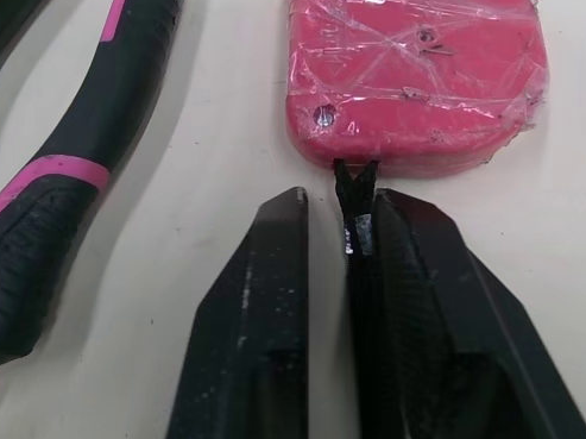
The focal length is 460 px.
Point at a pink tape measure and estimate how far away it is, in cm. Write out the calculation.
Location: (411, 44)
Edge pixels: (287, 50), (547, 61)
Apparent span = √((547 − 287)² + (61 − 50)²) = 260 px
True span ≈ 5.7 cm
Depth = focal length × true span ÷ apparent span = 460 × 5.7 ÷ 260 = 10.1 cm
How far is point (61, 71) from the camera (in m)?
0.114
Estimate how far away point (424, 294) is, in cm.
6.5
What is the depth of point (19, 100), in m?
0.109
